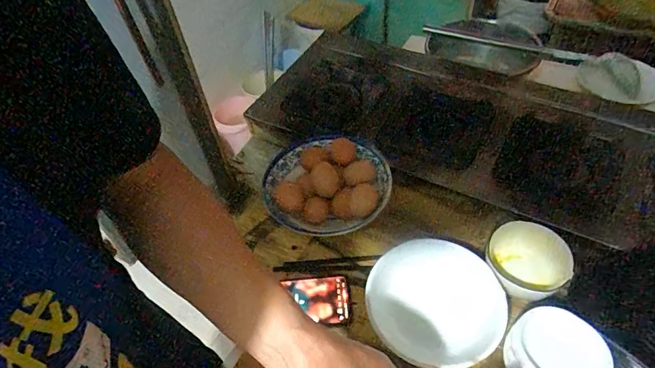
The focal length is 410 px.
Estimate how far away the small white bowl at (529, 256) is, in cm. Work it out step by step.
Edges: (486, 261), (574, 261)
True size ~ 12.2 cm
Size in pixels = 574 - 486 = 88 px
Distance = focal length * true size / size in pixels = 410 * 12.2 / 88 = 56.8 cm
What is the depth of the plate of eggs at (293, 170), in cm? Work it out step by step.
Edges: (261, 184), (392, 184)
True size ~ 21.5 cm
Size in pixels = 392 - 261 = 131 px
Distance = focal length * true size / size in pixels = 410 * 21.5 / 131 = 67.3 cm
